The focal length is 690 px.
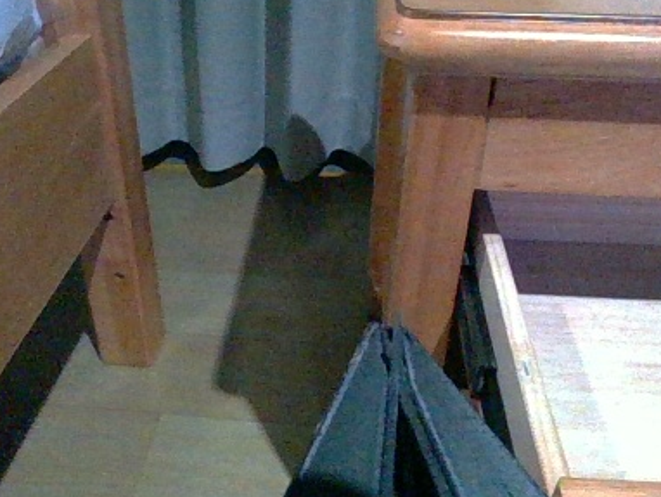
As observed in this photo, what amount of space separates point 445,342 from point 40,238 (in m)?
0.302

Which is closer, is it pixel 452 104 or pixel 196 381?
pixel 452 104

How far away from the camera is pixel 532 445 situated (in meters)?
0.256

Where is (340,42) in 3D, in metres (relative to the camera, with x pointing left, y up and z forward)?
(-0.015, 0.316, 1.044)

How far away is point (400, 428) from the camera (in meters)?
0.084

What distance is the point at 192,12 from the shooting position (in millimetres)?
1008

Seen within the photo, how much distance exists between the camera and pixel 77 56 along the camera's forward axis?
0.540 meters

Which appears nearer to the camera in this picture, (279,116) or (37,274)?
(37,274)

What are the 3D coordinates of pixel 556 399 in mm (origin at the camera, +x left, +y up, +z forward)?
(-109, -72, 339)

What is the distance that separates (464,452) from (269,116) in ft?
3.613

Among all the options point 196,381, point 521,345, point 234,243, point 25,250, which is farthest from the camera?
point 234,243

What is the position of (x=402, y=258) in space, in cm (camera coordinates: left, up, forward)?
(-4.0, -0.5, 38.9)

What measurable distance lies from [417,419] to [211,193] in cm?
114.7

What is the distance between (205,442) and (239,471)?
54mm

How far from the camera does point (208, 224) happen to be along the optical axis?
111.4 centimetres

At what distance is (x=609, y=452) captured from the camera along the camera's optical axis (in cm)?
31.6

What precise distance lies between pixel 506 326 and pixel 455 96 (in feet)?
0.360

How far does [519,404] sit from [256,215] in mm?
891

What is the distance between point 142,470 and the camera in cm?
69.7

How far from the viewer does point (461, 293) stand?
0.404 m

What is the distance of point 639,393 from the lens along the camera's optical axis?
0.346 metres

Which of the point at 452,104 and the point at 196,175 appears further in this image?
the point at 196,175

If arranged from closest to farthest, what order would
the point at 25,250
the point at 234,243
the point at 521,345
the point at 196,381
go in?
the point at 521,345 → the point at 25,250 → the point at 196,381 → the point at 234,243
